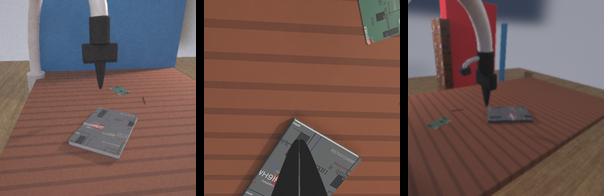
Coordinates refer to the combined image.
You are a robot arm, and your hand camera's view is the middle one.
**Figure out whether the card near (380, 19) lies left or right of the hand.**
The side of the gripper that the card near (380, 19) is on is the right.

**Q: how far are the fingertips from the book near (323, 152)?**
The gap between the jaw tips and the book near (323, 152) is about 100 mm.

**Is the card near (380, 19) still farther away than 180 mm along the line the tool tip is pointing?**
no

